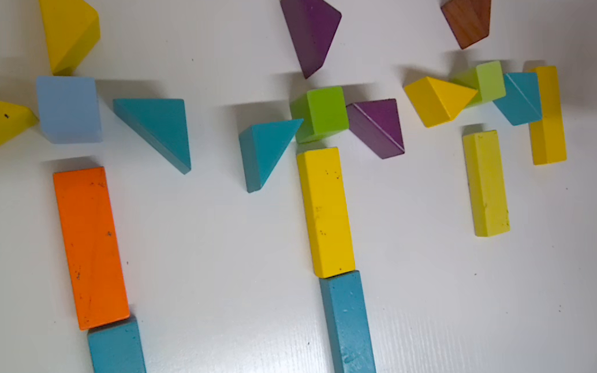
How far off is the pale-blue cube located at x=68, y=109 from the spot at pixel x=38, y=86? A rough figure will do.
Roughly 18 millimeters in a straight line.
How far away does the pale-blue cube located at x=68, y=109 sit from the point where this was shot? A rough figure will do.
209 millimeters, roughly.
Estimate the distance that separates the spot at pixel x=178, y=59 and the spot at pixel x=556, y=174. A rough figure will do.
I get 391 millimeters.
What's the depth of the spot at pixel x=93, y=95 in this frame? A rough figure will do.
Around 215 millimeters.
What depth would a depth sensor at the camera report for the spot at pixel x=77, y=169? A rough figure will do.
I'd estimate 234 millimeters.
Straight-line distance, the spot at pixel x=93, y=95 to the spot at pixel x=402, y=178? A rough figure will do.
It's about 245 millimeters.
